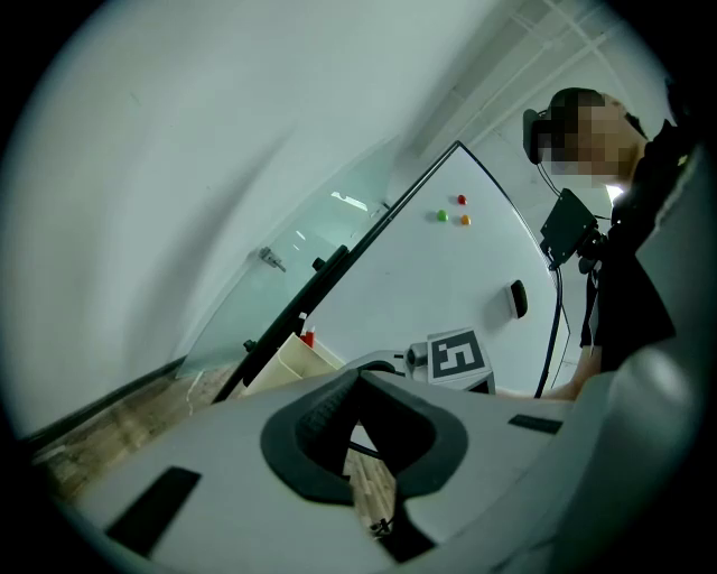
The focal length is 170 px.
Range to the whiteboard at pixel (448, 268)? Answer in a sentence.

The estimated depth of the whiteboard at pixel (448, 268) from the camera is 35.2 centimetres.

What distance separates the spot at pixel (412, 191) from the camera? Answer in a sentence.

From where the picture was taken, the spot at pixel (412, 191) is about 35.2 centimetres away.

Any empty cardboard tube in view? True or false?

False.

